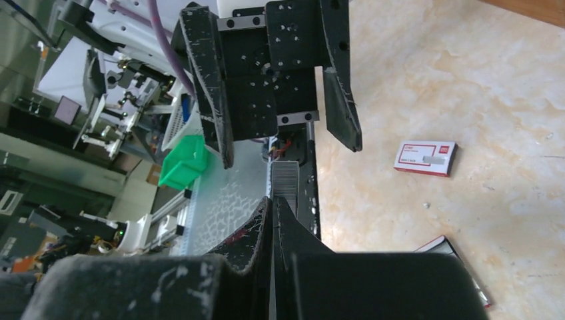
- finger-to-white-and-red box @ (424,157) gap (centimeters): 26.3
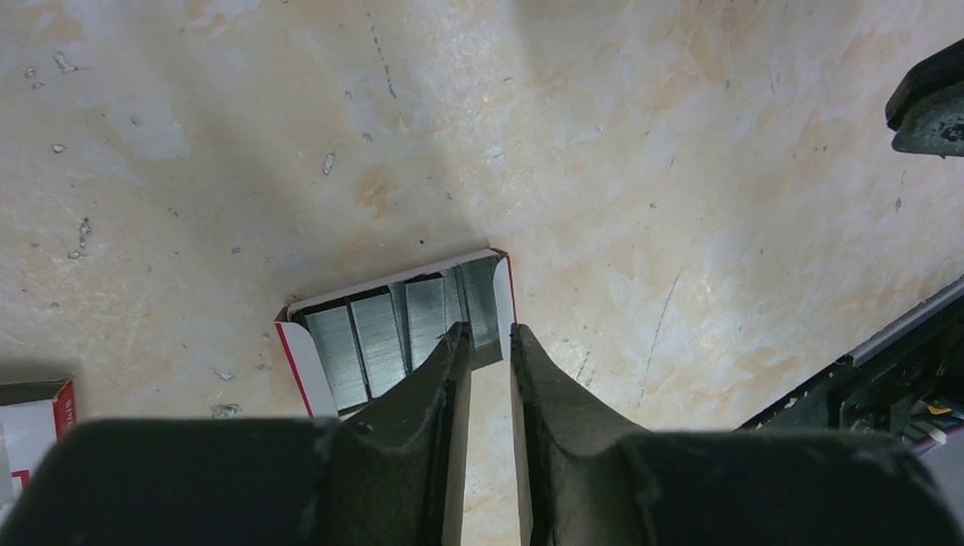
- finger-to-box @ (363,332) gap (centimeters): 3.9
